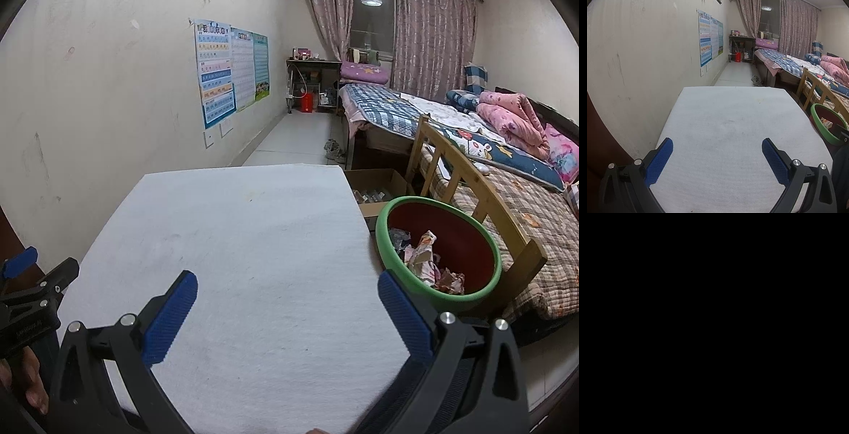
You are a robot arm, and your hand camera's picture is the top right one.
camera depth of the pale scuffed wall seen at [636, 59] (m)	0.337
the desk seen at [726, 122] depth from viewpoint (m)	0.341
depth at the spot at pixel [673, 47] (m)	0.569
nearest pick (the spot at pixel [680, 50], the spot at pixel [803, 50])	spot at pixel [680, 50]
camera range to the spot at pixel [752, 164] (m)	0.225
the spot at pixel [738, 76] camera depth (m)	1.904
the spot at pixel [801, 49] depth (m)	2.250
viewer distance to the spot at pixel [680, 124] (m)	0.333
